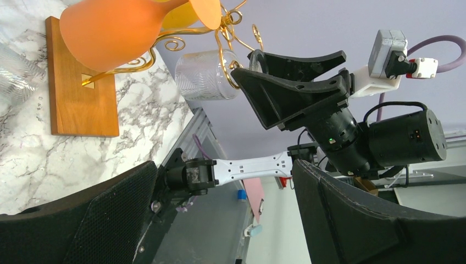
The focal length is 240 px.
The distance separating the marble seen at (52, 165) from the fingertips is fifteen inches.
